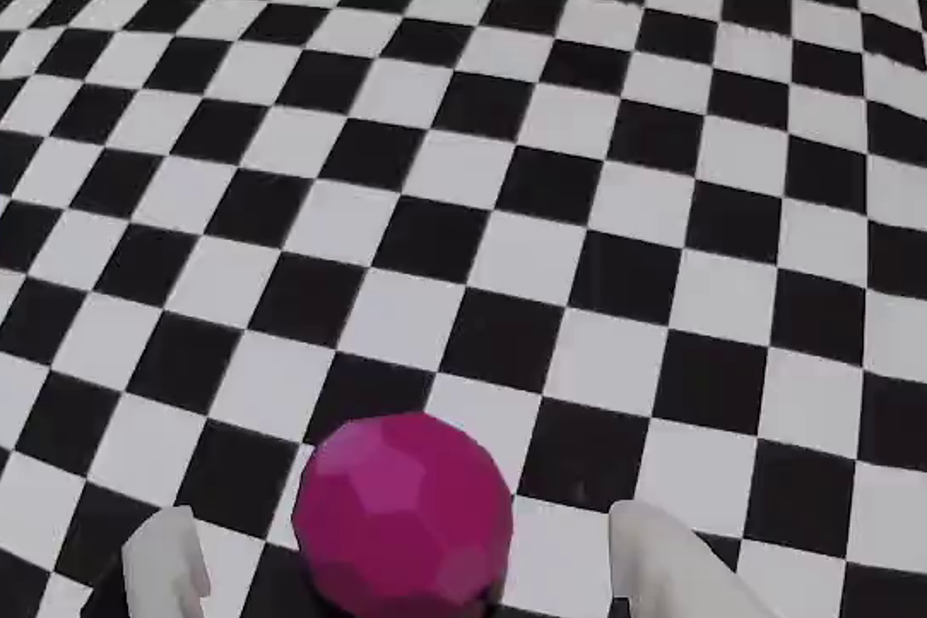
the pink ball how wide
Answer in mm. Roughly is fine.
32
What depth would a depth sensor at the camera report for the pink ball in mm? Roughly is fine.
128
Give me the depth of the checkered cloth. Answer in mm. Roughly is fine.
194
